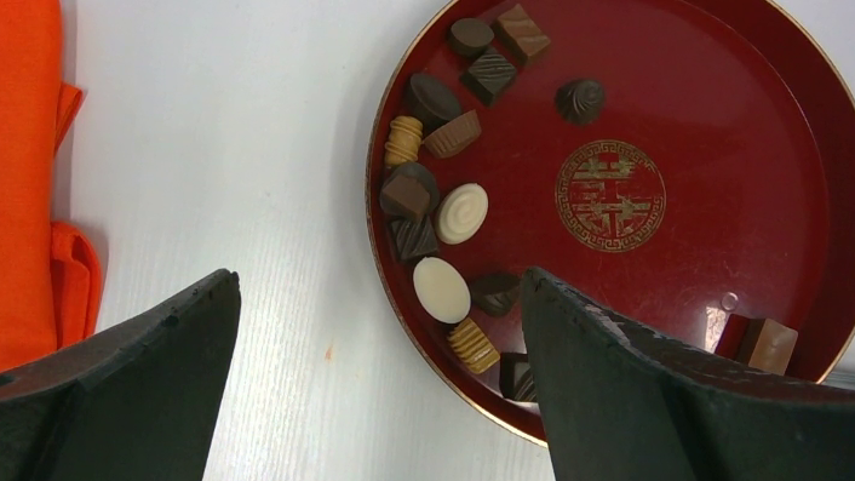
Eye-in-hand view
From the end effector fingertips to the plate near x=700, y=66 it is 30 cm.
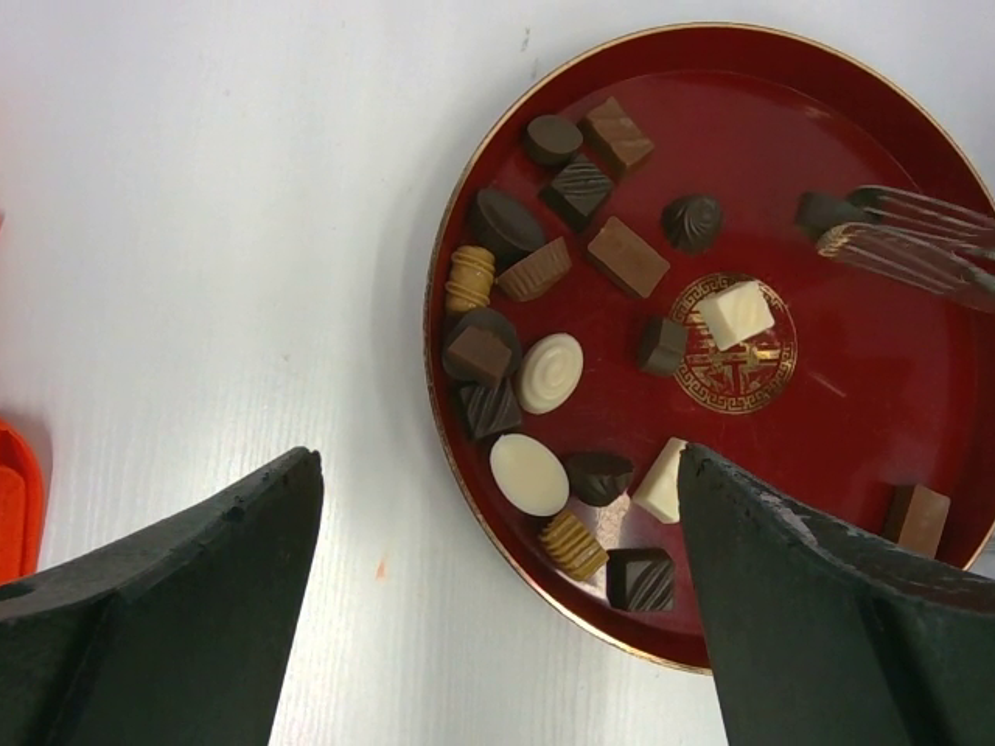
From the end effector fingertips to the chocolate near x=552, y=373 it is 15 cm.
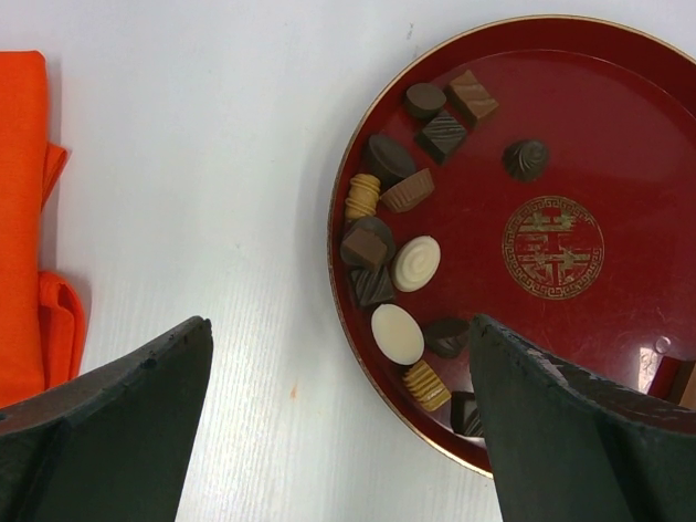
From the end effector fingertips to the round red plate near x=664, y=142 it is 31 cm.
